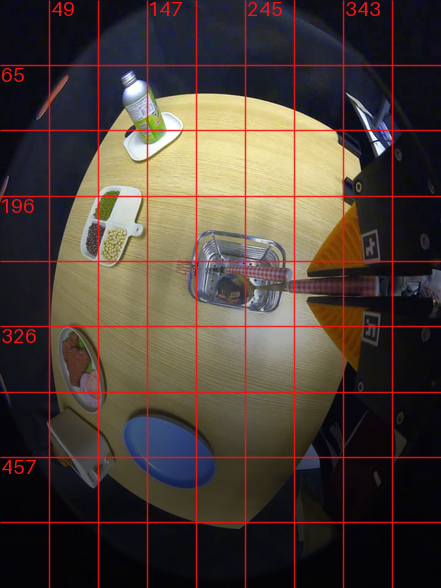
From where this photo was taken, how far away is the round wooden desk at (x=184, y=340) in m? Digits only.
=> 0.296
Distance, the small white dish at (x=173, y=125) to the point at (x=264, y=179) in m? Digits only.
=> 0.264
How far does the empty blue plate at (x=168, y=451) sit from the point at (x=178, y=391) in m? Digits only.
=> 0.151
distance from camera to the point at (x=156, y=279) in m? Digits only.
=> 0.304
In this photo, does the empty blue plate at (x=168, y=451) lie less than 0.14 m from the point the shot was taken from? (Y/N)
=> N
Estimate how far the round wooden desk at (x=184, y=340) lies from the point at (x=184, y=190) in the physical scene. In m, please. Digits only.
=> 0.244
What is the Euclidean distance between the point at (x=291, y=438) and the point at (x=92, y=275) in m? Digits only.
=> 0.524
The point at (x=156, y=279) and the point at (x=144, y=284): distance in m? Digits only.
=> 0.026
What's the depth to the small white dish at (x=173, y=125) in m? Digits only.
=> 0.304
